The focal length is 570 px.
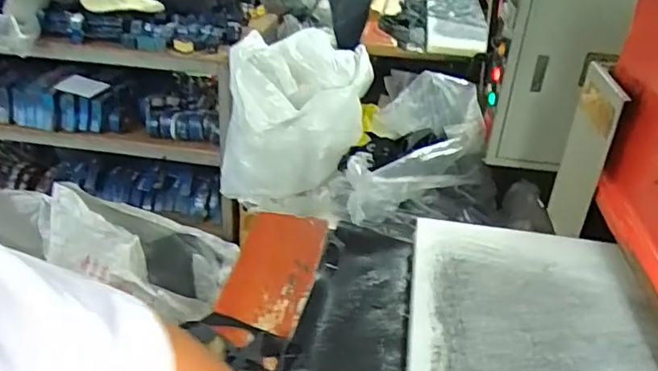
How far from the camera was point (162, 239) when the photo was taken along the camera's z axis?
162.0 centimetres

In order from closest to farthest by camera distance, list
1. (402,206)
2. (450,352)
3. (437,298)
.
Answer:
1. (450,352)
2. (437,298)
3. (402,206)

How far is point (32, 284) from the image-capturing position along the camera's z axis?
11.09 inches

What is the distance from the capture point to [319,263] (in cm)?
77.2

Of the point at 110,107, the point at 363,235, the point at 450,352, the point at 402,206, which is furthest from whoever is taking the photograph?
the point at 110,107

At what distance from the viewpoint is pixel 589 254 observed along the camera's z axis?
2.600 feet

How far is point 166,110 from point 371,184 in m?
0.662

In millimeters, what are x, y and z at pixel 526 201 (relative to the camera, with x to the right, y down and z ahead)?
(542, 43, 1557)

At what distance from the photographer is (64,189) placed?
144.6 centimetres

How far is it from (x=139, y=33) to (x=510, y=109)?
90.8 centimetres

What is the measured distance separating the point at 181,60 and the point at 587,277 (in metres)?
0.997

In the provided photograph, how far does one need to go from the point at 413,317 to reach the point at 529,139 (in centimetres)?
78.5

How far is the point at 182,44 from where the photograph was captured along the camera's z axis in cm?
135.9

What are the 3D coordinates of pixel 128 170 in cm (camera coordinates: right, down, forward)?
(-60.7, -4.5, 171.6)

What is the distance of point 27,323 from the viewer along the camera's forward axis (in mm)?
272

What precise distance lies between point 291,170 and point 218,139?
21.7 centimetres

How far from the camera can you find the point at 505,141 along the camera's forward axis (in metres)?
1.373

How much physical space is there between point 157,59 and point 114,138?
0.339 metres

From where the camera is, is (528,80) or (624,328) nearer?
(624,328)

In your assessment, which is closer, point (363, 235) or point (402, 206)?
point (363, 235)

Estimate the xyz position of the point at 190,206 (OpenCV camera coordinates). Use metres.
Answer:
(-0.427, 0.066, 1.750)

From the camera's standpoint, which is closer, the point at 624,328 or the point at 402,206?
the point at 624,328

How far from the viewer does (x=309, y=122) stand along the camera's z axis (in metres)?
1.343
